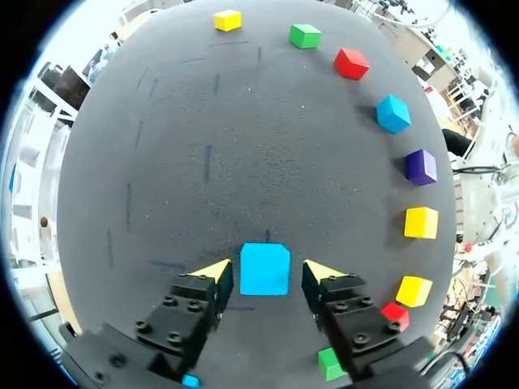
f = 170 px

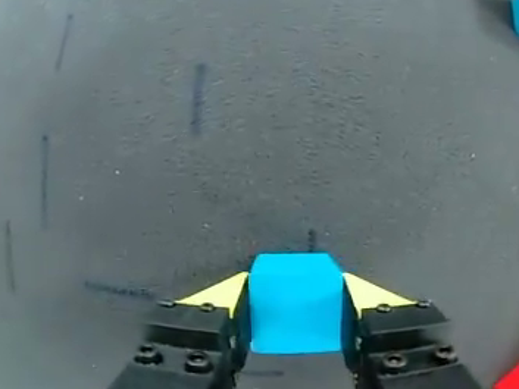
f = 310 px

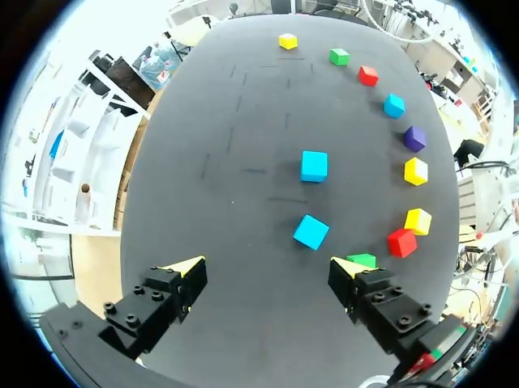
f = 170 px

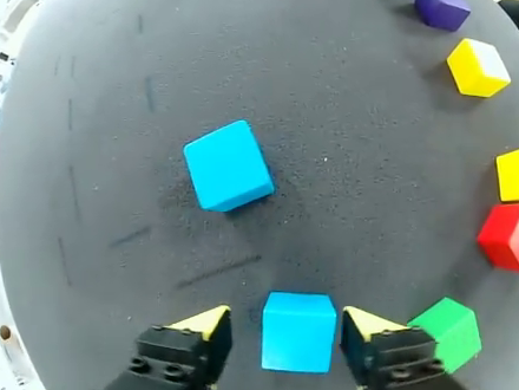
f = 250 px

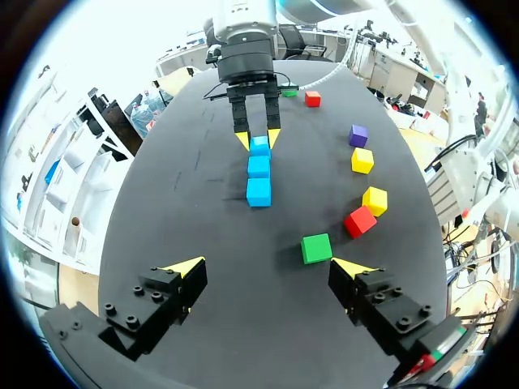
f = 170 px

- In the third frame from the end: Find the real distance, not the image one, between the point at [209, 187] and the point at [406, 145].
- Around 333 mm, point to point.
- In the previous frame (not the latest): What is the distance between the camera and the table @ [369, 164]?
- I'd estimate 122 mm.
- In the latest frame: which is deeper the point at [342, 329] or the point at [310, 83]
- Farther: the point at [310, 83]
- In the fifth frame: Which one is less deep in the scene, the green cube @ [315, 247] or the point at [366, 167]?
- The green cube @ [315, 247] is nearer.
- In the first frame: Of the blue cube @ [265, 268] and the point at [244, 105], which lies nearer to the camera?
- Going with the blue cube @ [265, 268].
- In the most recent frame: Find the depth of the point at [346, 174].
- 262 mm or so.
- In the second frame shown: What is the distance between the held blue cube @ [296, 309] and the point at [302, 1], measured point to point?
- It's about 133 mm.
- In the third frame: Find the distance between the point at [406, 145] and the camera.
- It's roughly 209 mm from the lens.
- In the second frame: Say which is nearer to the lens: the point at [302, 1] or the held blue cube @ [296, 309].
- The held blue cube @ [296, 309] is closer to the camera.
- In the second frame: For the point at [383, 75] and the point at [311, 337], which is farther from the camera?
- The point at [383, 75].
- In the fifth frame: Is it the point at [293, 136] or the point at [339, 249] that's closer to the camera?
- The point at [339, 249], by the look of it.
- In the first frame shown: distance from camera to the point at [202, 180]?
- 132 mm.
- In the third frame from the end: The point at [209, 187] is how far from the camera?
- Around 239 mm.
